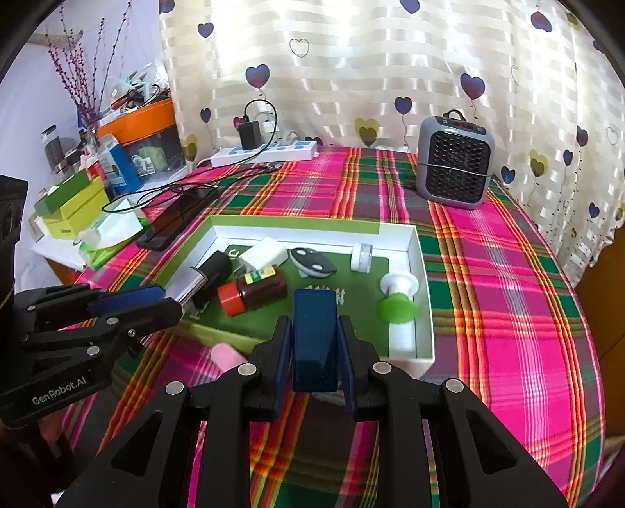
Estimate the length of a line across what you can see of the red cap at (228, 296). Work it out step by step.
True span: about 2.7 cm
Edges: (224, 284), (236, 314)
Span in pixels = sqrt((236 - 224)^2 + (314 - 284)^2) = 32 px
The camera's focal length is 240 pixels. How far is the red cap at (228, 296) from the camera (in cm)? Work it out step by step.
Depth = focal length * true span / span in pixels = 240 * 2.7 / 32 = 20.2 cm
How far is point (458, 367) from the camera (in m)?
0.15
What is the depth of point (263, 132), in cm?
55.6
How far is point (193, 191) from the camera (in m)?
0.39
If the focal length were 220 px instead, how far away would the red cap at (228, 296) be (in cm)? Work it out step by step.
Depth = focal length * true span / span in pixels = 220 * 2.7 / 32 = 18.6 cm
